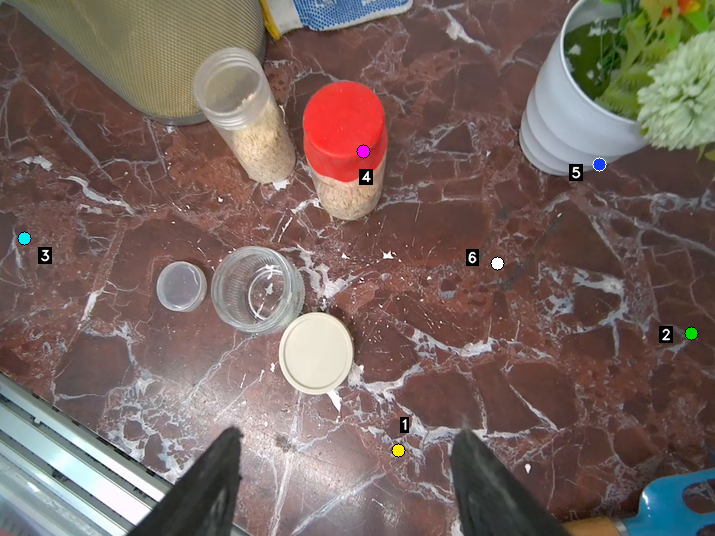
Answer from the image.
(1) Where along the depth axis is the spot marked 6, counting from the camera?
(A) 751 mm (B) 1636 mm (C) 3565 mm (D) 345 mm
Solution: D
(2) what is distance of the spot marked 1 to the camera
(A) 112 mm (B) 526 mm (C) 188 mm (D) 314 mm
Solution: D
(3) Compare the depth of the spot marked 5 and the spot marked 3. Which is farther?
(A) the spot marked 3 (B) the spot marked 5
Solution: A
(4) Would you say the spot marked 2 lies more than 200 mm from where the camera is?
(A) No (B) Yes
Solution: B
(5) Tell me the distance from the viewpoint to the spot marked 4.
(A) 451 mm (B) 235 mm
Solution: B
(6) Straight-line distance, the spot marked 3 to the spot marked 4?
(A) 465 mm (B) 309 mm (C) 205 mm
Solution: A
